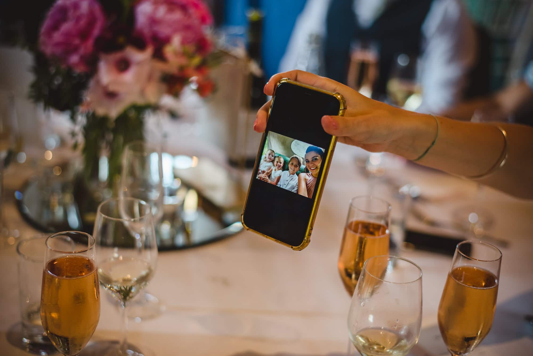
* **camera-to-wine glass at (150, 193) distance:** 0.827 m.
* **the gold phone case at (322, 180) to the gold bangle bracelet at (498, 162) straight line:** 0.279 m.
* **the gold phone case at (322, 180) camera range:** 0.597 m.
